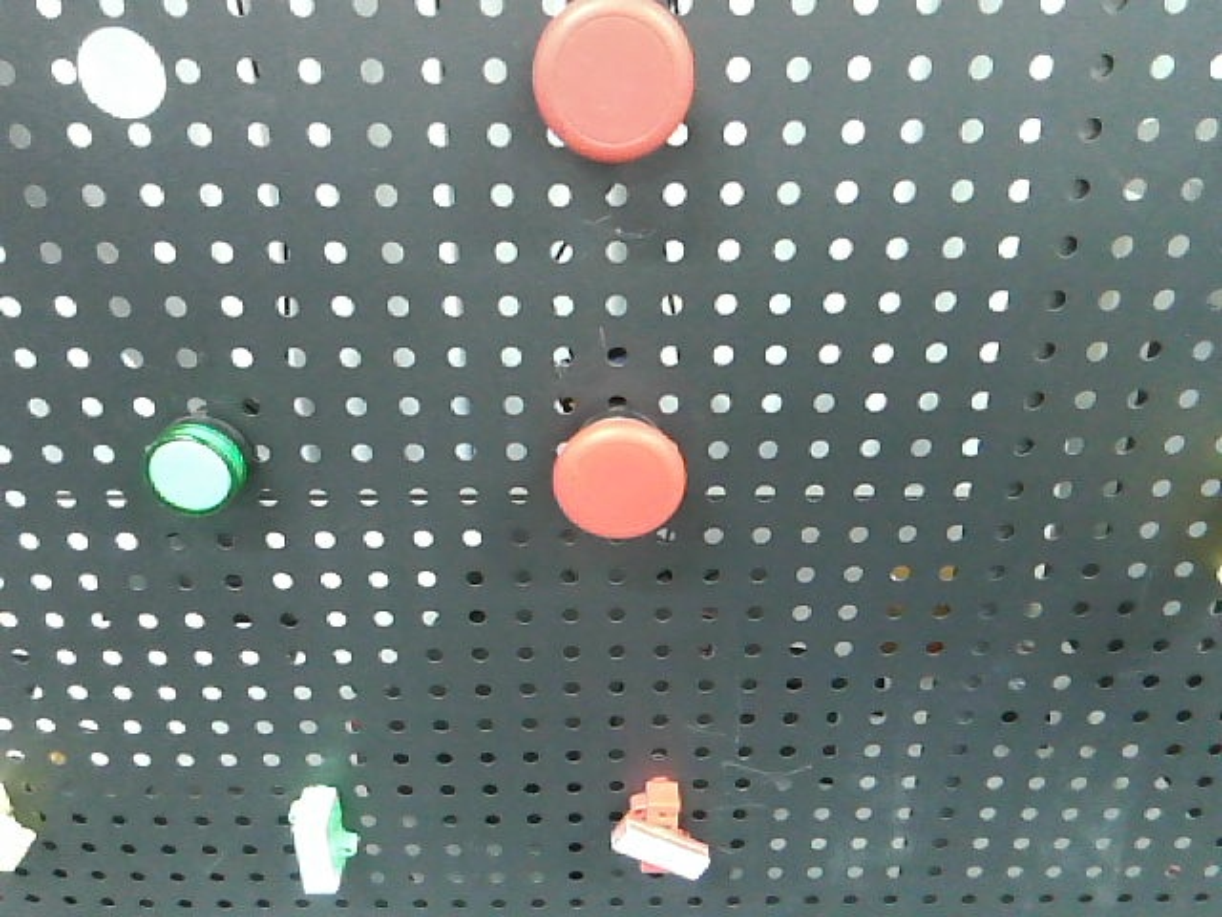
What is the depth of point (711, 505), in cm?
30.2
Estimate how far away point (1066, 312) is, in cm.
27.6
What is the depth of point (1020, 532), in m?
0.311
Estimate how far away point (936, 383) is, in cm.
28.4
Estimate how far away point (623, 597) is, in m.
0.318
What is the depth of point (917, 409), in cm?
28.9
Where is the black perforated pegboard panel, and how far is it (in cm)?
(419, 497), 29.9 cm
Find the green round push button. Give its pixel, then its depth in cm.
(193, 467), 28.0 cm
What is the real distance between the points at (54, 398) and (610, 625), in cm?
18.8
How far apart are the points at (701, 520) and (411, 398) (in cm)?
9.9
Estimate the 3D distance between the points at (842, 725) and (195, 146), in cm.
28.5
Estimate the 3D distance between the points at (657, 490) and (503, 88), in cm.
11.7
